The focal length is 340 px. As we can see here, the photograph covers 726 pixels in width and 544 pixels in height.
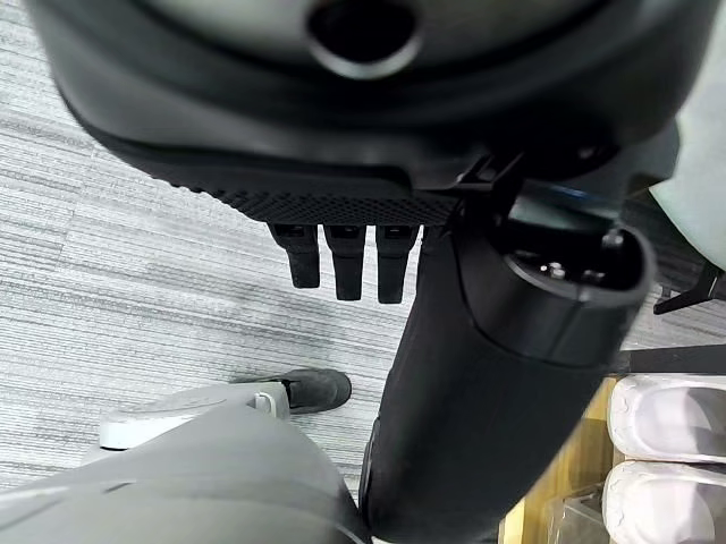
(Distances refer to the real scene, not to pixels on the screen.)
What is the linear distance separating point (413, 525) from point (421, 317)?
54 mm

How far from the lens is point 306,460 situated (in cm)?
10.5

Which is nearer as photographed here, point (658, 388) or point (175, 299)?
point (658, 388)

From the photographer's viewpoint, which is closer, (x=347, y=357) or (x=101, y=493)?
(x=101, y=493)

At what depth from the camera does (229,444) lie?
0.113 meters

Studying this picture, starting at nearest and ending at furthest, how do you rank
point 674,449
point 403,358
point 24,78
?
point 403,358 < point 674,449 < point 24,78

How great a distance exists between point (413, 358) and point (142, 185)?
59.1cm

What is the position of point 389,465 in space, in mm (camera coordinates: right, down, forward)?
(2, 40, 76)

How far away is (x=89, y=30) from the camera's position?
0.039 metres

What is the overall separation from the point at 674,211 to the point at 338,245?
0.681 meters

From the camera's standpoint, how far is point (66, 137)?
1.605 ft

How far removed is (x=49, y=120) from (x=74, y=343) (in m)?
0.321

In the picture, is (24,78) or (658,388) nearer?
(658,388)

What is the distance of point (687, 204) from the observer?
553mm

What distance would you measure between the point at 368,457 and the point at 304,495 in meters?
0.020

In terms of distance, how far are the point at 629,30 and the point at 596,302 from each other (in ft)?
0.105

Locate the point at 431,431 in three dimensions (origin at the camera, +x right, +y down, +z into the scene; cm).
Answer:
(0.9, 2.7, 6.4)

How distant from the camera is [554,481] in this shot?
19.01 inches

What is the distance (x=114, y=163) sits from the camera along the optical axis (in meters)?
0.501

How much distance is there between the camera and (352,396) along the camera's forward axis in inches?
21.56

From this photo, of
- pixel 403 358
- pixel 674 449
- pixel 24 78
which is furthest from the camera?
pixel 24 78

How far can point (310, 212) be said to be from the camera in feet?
0.280

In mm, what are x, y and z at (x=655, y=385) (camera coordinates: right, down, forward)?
(254, 93, 320)
